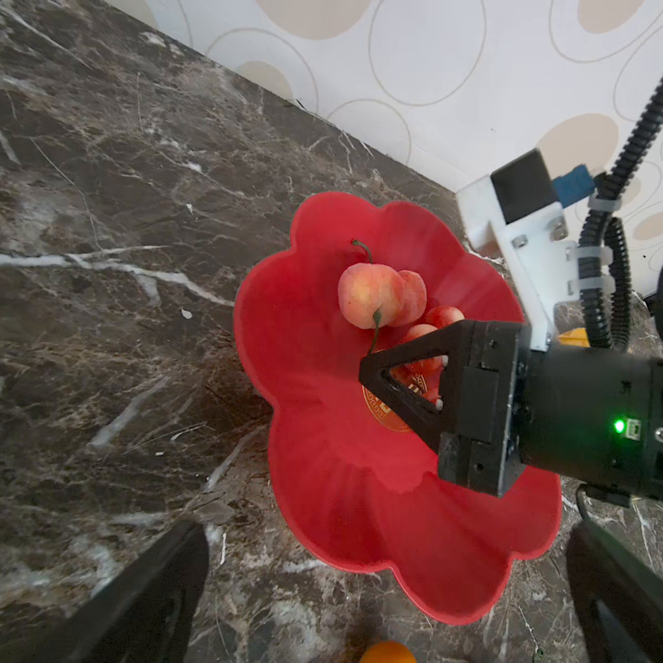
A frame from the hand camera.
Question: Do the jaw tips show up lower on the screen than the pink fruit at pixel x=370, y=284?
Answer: yes

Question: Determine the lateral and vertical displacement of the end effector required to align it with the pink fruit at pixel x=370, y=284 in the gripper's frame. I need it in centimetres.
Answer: 0.9cm to the left / 0.4cm up

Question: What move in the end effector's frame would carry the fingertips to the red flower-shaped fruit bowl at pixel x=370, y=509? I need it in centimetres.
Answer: 0.8cm to the left / 9.2cm down / 8.3cm forward

